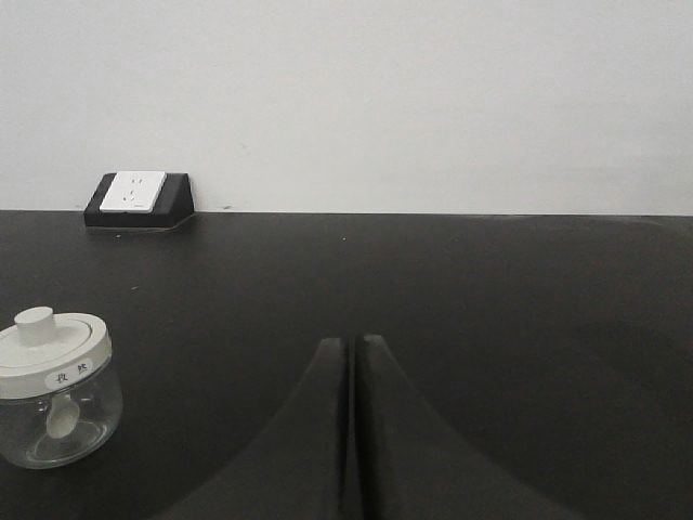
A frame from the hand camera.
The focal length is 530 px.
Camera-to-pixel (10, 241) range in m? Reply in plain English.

The camera's distance to pixel (10, 241) comes out to 0.809 m.

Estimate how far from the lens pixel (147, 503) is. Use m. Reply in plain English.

From the viewpoint of this photo, pixel (147, 503) is 0.333 m away.

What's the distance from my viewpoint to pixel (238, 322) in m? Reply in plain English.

The camera is separated from pixel (238, 322) by 0.545 m.

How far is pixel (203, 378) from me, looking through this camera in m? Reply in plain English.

Pixel (203, 378) lies at roughly 0.455 m from the camera.

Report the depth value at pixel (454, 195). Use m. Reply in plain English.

Pixel (454, 195) lies at roughly 0.854 m from the camera.

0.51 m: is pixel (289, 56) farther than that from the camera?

yes

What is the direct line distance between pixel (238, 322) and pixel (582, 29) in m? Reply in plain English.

From pixel (238, 322) to pixel (582, 29) it is 0.604 m.

